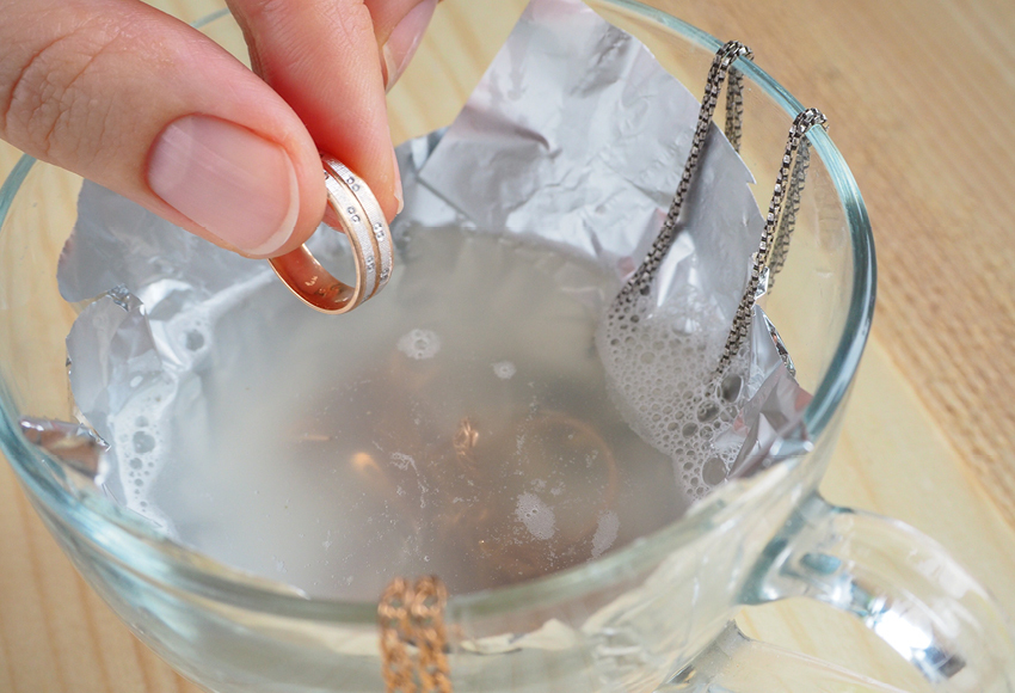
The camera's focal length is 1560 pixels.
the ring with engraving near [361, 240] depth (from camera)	21.4 cm
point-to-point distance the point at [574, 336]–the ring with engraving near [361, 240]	4.9 cm
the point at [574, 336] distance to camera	25.0 cm
